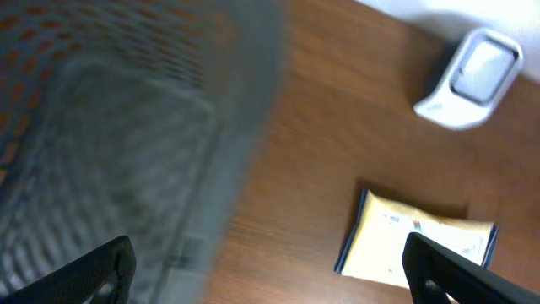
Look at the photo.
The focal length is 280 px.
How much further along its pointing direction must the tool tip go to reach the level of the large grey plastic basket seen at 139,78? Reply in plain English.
The large grey plastic basket seen at 139,78 is 30.7 cm ahead.
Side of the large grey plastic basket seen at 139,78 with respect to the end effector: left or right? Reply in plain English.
Left, that's it.
